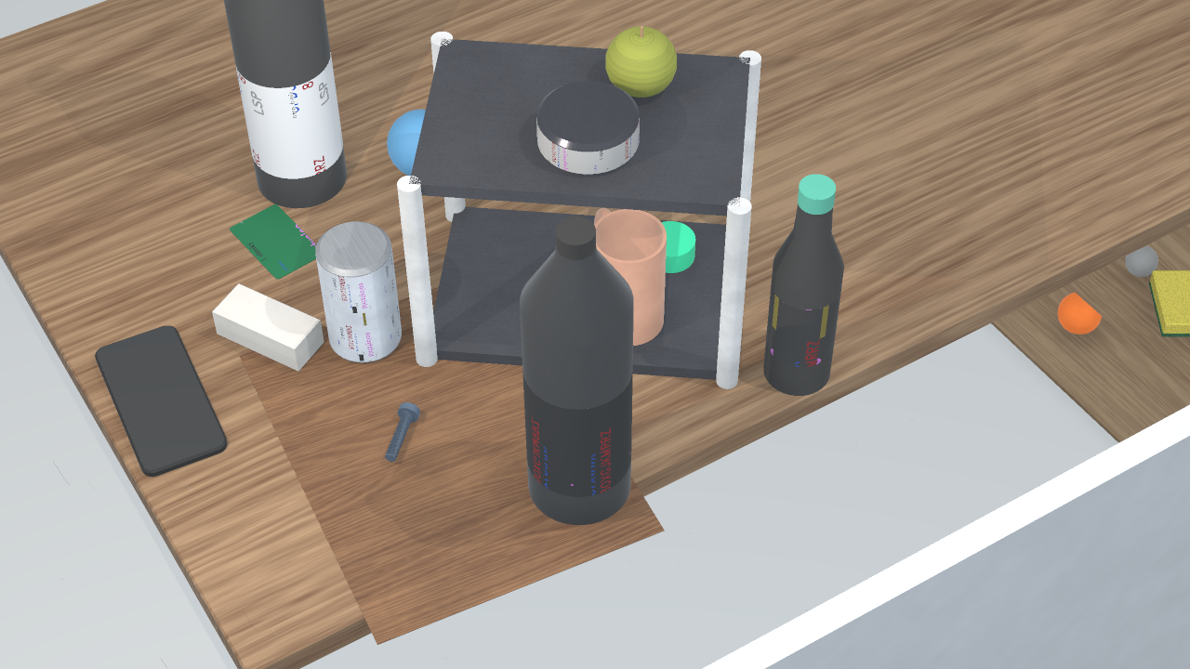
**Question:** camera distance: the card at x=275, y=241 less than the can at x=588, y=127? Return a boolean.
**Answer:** false

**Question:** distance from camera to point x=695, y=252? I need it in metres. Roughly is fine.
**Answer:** roughly 1.9 m

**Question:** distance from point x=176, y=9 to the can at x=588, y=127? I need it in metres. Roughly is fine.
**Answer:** roughly 0.7 m

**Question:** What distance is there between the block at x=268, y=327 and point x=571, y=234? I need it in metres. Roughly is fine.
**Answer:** roughly 0.4 m

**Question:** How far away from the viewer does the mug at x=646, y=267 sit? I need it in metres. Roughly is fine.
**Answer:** roughly 1.7 m

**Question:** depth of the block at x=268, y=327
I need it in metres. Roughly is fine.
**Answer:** roughly 1.8 m

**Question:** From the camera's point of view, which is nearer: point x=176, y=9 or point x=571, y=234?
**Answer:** point x=571, y=234

